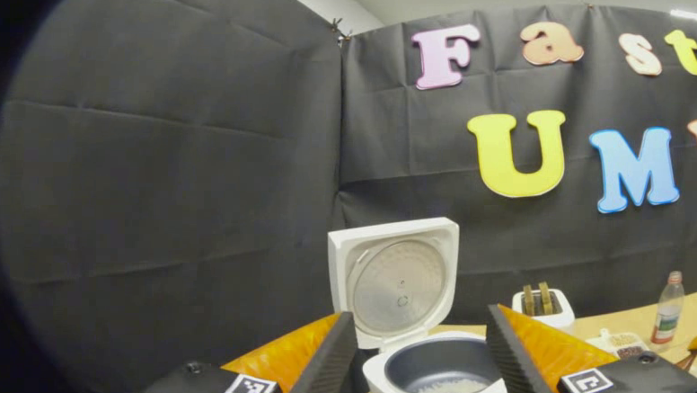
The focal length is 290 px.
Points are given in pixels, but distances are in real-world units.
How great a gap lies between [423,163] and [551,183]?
0.470 meters

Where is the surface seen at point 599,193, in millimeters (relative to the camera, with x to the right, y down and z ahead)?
(816, -2, 677)

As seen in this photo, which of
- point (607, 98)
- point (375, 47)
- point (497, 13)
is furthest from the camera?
point (375, 47)

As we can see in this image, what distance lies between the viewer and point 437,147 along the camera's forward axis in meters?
0.992

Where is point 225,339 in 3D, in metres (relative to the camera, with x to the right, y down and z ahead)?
(-0.390, 0.466, 0.697)

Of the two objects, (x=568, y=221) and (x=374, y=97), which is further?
(x=374, y=97)

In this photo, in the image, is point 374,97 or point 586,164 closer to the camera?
point 586,164

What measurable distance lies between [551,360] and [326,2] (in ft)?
9.327

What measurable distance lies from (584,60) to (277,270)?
1418 millimetres

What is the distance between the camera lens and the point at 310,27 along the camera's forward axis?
1115 millimetres

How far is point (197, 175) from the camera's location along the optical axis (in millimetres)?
721

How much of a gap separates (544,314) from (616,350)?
0.816ft

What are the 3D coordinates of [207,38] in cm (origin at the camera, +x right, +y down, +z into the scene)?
(-48.6, -54.2, 70.2)

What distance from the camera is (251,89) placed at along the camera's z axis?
87.7 cm

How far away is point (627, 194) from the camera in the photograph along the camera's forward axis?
621mm

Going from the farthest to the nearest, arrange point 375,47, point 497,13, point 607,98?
point 375,47
point 497,13
point 607,98

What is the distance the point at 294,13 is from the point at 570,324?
5.036ft

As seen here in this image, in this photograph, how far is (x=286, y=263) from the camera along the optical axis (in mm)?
939

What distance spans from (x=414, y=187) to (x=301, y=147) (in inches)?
17.95

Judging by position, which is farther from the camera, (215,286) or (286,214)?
(286,214)

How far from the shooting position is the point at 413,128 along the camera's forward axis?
1.051 m

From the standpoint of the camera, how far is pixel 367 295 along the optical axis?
46.2 centimetres

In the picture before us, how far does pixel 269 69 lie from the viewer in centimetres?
93.9
